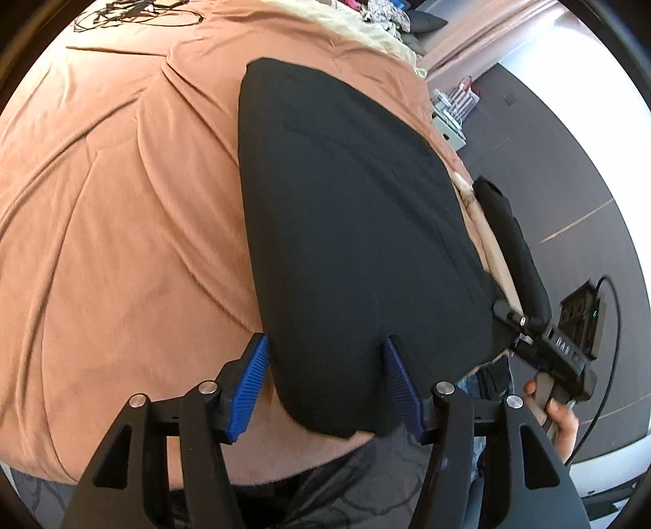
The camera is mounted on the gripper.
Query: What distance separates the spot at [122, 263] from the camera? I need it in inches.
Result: About 4.3 in.
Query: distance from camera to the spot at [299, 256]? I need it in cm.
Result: The camera is 12.3 cm from the spot at [299, 256].
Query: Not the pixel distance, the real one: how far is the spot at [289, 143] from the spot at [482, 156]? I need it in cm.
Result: Looks like 174.1 cm.
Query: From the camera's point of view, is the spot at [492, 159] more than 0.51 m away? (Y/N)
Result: Y
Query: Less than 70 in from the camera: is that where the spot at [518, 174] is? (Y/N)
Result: Y
